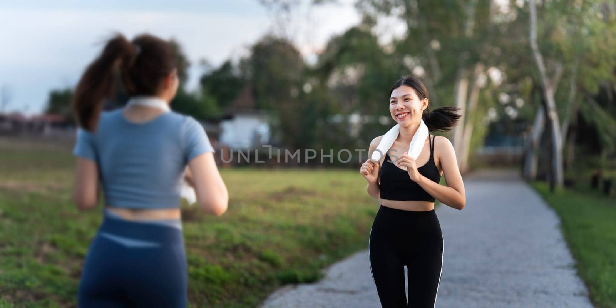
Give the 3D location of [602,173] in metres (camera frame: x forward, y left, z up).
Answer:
(29.52, -13.88, -0.92)

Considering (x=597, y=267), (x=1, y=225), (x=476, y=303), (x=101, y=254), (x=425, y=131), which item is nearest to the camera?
(x=101, y=254)

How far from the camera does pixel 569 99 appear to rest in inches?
928

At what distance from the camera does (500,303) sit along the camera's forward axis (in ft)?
20.4

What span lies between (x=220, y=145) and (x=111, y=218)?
3436 cm

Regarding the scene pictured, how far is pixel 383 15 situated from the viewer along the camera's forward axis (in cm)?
2936

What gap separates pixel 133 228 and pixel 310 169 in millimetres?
29906

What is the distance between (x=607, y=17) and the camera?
2172 centimetres

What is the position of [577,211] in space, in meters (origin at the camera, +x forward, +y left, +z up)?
(14.91, -6.42, -1.37)

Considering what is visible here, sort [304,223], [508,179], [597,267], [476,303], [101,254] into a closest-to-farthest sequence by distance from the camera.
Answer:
[101,254] < [476,303] < [597,267] < [304,223] < [508,179]

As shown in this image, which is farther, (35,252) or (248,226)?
(248,226)

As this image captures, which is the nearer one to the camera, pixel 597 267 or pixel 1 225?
pixel 597 267

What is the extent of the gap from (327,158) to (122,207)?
3173 centimetres

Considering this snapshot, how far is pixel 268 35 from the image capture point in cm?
4431

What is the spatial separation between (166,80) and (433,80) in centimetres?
3177

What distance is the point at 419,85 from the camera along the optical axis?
3402 millimetres

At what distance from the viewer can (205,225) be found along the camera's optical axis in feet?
34.3

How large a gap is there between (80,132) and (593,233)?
10685mm

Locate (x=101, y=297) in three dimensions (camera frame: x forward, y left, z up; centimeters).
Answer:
(238, 78, -54)

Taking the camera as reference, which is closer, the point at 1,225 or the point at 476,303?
the point at 476,303

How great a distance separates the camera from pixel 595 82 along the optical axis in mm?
22266

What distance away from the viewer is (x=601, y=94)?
27.5 m

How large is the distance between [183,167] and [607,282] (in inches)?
242
